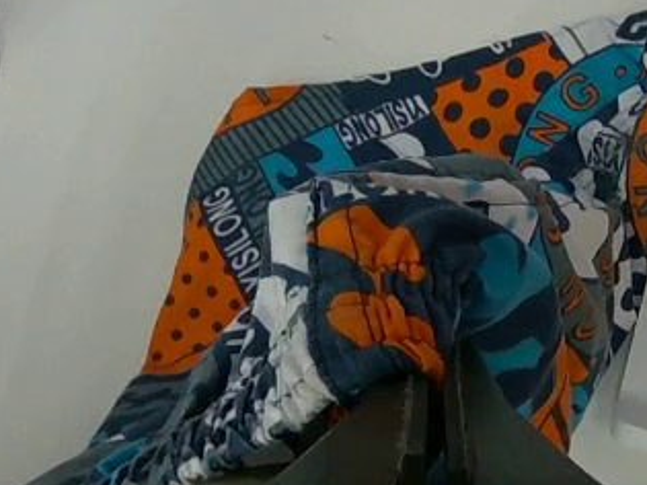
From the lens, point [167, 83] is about 54.9 cm away.
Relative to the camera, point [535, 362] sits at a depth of 16.2 cm.
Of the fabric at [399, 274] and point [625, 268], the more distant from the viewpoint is point [625, 268].
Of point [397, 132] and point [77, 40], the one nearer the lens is point [397, 132].
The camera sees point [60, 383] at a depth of 54.1 cm.
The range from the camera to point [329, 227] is 14.2 cm.
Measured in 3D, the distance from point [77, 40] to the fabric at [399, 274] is 50.9 cm.
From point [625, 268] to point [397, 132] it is 15.4 cm.
